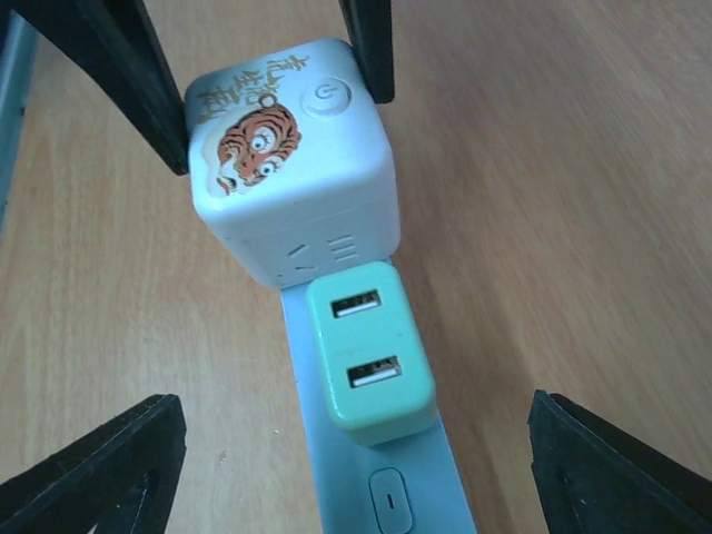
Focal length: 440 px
- Is the mint-green USB plug @ 376,377 more than 60 mm in width?
- nope
- When you look at this photo, can you tell me which of the two, the mint-green USB plug @ 376,377 or the socket strip @ 349,494, is positioned farther away from the camera that took it?
- the socket strip
- How big is the mint-green USB plug @ 376,377 along its longest side? In mm, please.
- 44 mm
